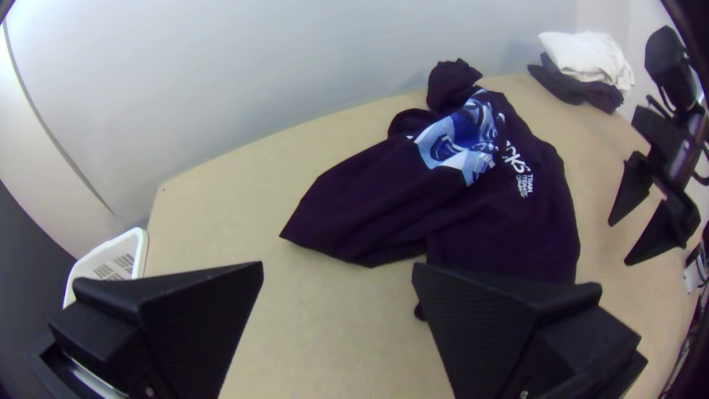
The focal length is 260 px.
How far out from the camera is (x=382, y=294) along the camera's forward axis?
250 mm

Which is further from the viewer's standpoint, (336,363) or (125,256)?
(125,256)

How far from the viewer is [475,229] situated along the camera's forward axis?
0.26m

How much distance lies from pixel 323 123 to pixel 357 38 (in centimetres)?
23.7

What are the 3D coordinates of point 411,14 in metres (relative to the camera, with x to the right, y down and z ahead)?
(0.178, -0.449, 0.461)

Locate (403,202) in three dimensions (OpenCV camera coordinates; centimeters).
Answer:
(7.7, -0.3, 28.6)

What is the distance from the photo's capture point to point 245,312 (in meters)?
0.09

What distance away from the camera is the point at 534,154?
0.28 metres

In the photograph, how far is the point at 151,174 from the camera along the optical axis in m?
0.59

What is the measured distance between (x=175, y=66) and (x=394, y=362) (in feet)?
2.15

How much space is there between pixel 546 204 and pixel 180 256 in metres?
0.52

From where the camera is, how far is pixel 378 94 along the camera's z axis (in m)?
0.61

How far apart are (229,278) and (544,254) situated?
1.014 ft

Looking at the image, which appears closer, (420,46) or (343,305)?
(343,305)

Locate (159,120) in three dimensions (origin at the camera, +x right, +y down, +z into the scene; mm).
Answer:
(-441, -208, 498)

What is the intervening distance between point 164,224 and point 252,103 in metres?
0.34

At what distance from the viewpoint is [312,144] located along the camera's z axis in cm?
43.4

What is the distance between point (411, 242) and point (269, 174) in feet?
0.83

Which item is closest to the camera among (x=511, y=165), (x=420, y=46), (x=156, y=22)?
(x=511, y=165)

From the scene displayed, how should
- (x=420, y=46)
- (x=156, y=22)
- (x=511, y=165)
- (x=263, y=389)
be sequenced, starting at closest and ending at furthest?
(x=263, y=389), (x=511, y=165), (x=156, y=22), (x=420, y=46)

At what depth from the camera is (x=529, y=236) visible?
0.771 ft

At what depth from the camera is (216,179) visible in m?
0.44

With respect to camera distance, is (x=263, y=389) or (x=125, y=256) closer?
(x=263, y=389)
